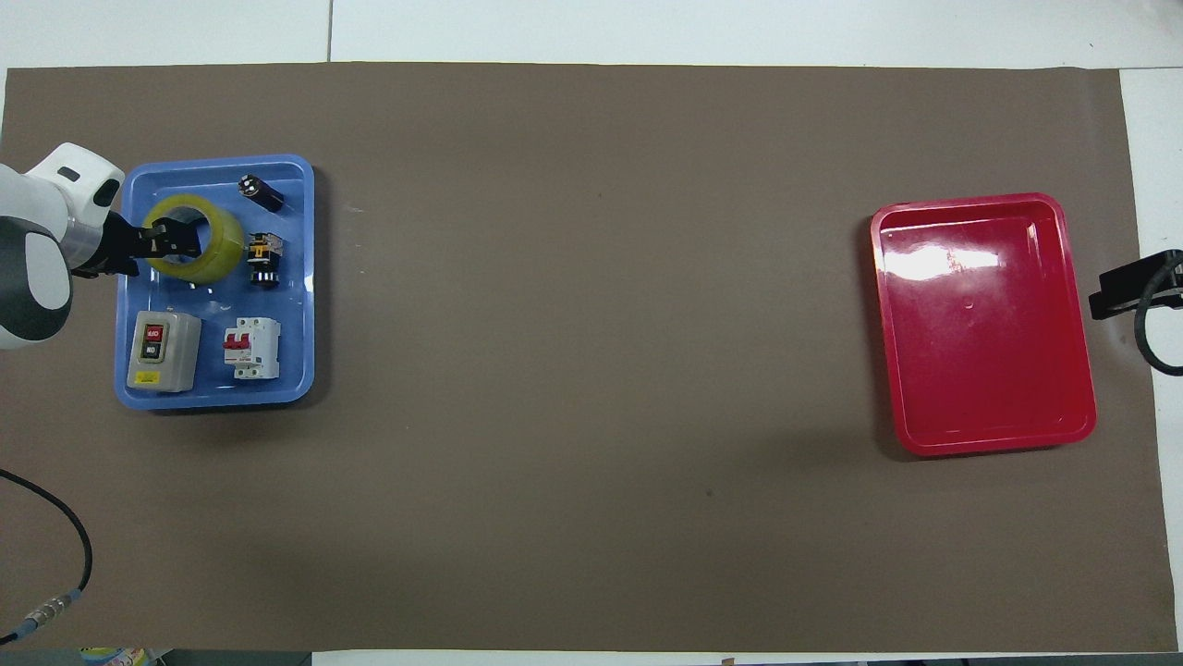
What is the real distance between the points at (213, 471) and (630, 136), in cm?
72.1
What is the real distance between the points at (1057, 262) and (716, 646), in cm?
67.6
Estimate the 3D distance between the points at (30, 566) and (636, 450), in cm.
79.4
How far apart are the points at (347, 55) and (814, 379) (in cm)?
79.2
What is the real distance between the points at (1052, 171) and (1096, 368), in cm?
27.6
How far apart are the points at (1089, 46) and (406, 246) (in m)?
1.011
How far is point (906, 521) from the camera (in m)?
0.829
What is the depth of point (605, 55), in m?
0.901
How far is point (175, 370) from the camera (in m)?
0.805
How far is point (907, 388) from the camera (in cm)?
83.2
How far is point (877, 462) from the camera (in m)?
0.840
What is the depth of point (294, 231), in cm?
86.2
